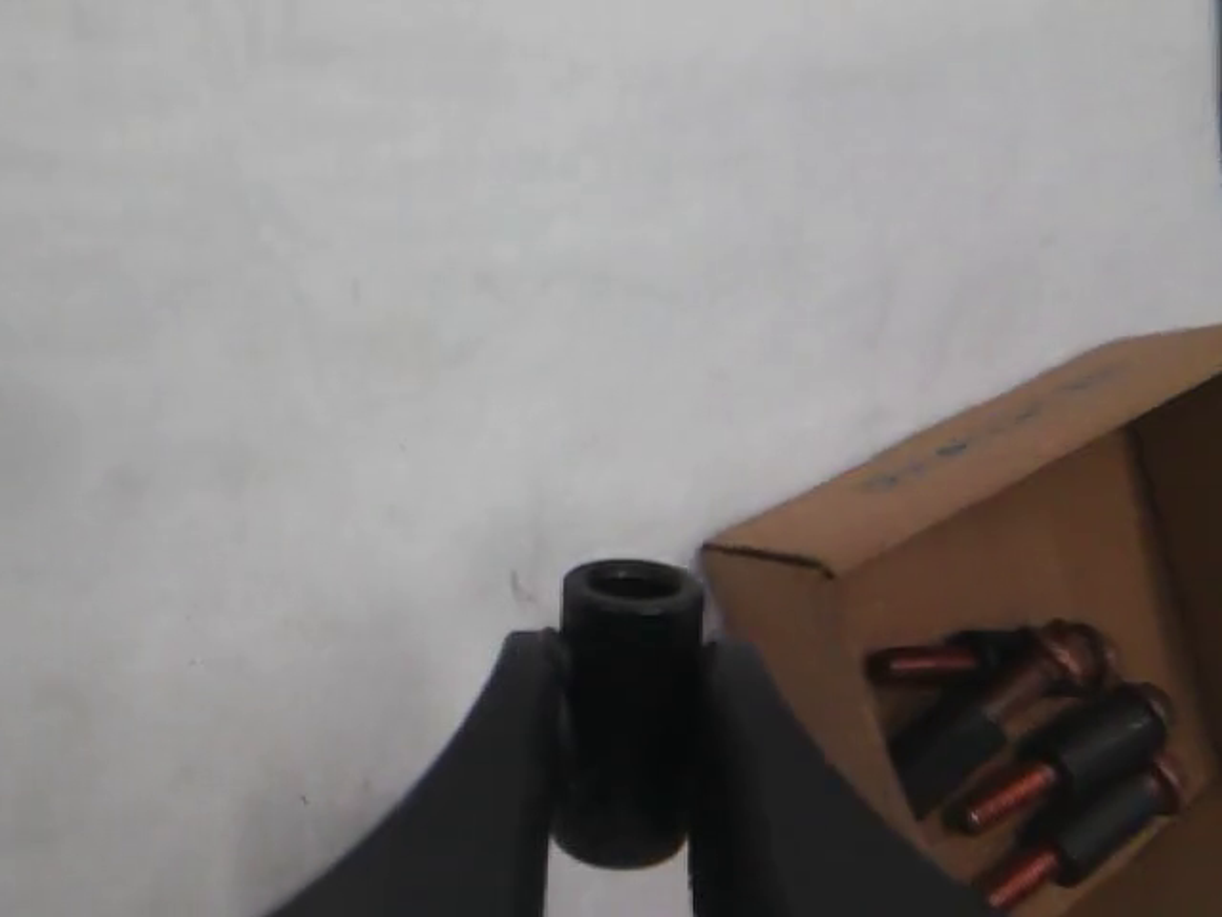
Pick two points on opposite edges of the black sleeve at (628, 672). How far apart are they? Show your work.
True size ≈ 3.6 cm
Opposite edges: (618, 868), (635, 559)
Apparent size = sqrt((635 - 618)^2 + (868 - 559)^2) = 309 px
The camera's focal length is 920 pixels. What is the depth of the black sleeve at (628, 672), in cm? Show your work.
Distance from the camera = focal length * true size / apparent size = 920 * 3.6 / 309 = 10.7 cm
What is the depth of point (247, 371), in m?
0.18
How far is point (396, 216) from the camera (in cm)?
18.7
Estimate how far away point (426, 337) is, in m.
0.19
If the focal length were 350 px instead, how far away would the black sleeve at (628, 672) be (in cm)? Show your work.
Distance from the camera = focal length * true size / apparent size = 350 * 3.6 / 309 = 4.1 cm
